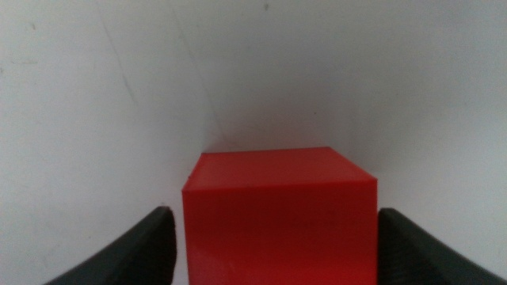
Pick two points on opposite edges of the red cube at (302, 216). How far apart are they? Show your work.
True size ≈ 5.3 cm
Edge pixels: (184, 216), (376, 216)
Size in the image = 376 - 184 = 192 px
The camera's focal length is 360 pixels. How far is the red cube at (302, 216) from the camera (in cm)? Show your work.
Distance = focal length * true size / size in the image = 360 * 5.3 / 192 = 9.9 cm
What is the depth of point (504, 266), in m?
0.156
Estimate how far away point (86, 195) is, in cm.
13.9
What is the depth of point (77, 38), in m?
0.128
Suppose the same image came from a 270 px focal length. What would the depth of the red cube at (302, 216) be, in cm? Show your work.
Distance = focal length * true size / size in the image = 270 * 5.3 / 192 = 7.5 cm
